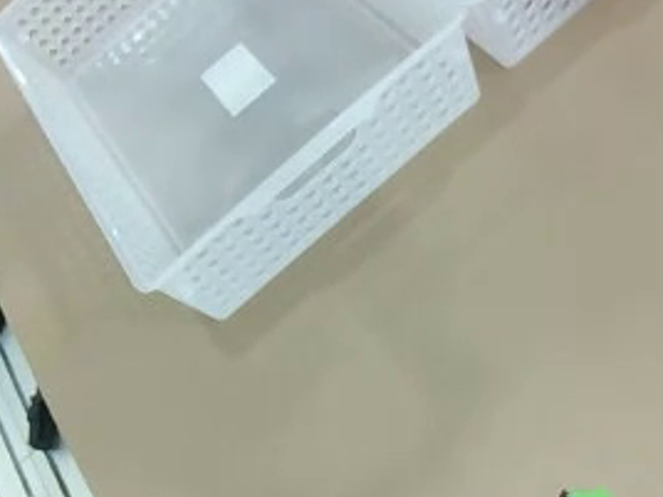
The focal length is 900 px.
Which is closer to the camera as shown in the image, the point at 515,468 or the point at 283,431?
the point at 515,468

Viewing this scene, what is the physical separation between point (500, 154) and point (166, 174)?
0.21m

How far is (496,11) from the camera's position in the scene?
44.1 centimetres

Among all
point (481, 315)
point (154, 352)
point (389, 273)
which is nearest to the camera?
point (481, 315)

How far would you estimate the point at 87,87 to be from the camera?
2.070 feet

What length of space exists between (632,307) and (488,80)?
15.9cm

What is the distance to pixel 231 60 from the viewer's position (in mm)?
584

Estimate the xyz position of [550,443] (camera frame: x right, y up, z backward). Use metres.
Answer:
(0.100, -0.088, -0.396)

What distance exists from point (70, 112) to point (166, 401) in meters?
0.22

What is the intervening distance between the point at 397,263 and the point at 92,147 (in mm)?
223

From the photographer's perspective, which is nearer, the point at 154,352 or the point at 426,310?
the point at 426,310

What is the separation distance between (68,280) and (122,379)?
0.09 meters

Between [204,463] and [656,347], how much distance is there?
0.24 metres

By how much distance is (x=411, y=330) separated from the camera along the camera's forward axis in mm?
449

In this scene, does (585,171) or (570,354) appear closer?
(570,354)

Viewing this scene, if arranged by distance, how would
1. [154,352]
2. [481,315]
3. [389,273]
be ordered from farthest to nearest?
[154,352] > [389,273] > [481,315]

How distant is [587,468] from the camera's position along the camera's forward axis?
1.262 feet

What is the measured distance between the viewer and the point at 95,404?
1.668 ft

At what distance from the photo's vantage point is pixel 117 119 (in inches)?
23.75

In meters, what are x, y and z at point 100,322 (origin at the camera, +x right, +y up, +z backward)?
(-0.140, -0.045, -0.533)

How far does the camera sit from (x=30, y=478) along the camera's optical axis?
2.205 ft

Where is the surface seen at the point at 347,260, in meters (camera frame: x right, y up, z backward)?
(0.009, -0.007, -0.483)

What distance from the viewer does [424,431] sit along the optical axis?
0.42 m
